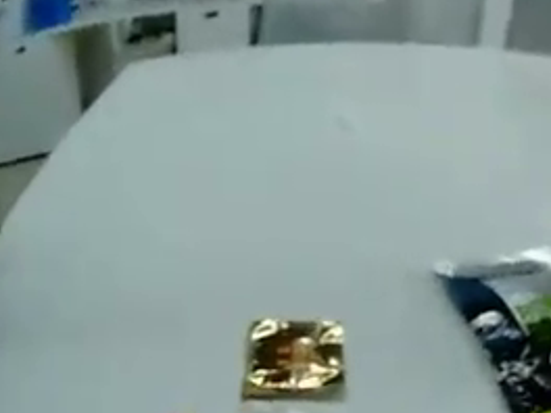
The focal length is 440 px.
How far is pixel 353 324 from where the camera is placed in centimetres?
29.1

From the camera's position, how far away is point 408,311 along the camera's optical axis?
29.5cm

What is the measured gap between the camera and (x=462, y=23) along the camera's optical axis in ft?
5.84

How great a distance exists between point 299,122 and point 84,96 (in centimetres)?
248.3

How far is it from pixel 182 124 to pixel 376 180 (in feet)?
1.05

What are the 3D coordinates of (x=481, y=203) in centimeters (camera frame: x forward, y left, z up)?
(40.6, -20.3, 0.4)

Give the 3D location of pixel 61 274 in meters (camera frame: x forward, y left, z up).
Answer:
(0.368, 0.201, -0.055)

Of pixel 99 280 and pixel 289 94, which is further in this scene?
pixel 289 94

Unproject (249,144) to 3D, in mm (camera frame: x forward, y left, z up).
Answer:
(552, 35, 76)

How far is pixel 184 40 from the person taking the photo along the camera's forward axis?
7.244 ft

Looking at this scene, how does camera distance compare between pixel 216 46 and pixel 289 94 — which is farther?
pixel 216 46

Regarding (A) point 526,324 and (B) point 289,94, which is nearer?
(A) point 526,324

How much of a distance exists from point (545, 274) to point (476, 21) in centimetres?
185.3

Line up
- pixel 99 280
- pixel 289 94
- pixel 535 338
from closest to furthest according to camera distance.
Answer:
pixel 535 338
pixel 99 280
pixel 289 94

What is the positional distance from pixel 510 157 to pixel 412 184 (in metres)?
0.16

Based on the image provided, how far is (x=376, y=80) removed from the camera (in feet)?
2.55

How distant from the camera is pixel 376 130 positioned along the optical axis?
22.59 inches

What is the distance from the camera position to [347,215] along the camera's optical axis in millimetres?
404

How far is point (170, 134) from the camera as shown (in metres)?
0.61

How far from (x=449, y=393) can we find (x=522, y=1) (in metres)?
3.62

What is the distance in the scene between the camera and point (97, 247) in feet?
1.30

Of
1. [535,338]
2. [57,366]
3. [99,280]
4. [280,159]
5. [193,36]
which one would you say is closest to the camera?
[535,338]

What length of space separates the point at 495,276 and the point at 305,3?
1.07 meters
